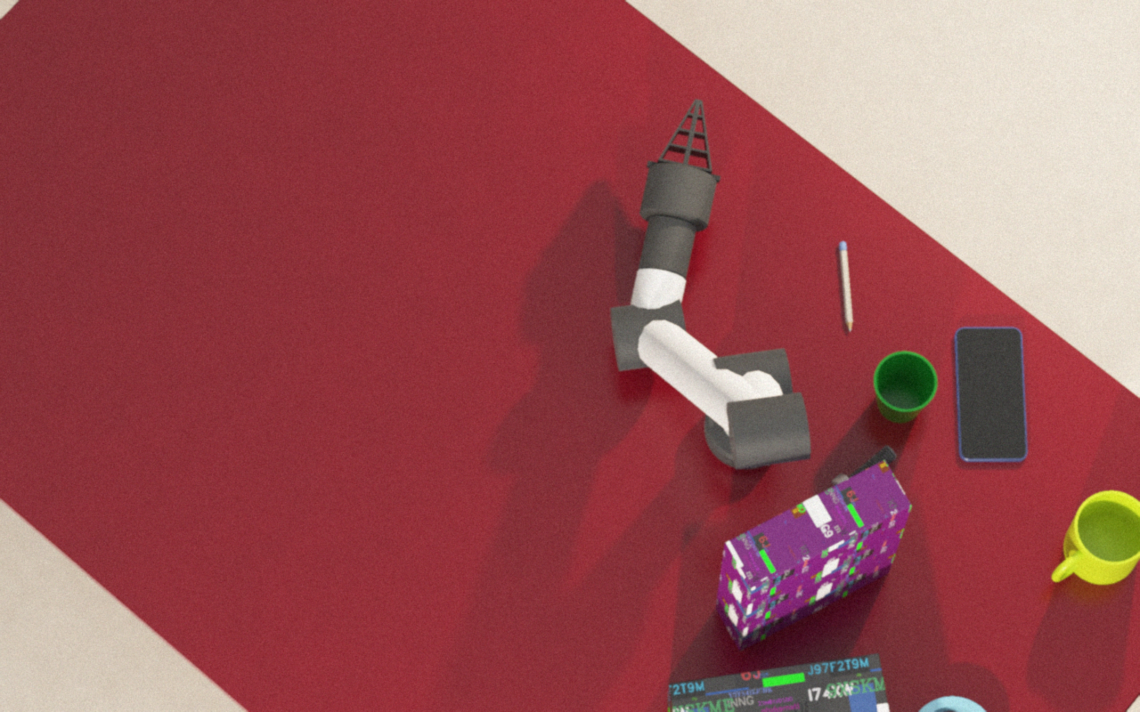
**Question:** distance from camera to the pencil at (846,285)?
**Answer:** 12.4 feet

**Question:** how far away is the box at (811,554) from the camera in this shot
**Answer:** 11.1 feet

**Question:** Say the depth of the mug at (1103,539).
**Answer:** 12.1 feet

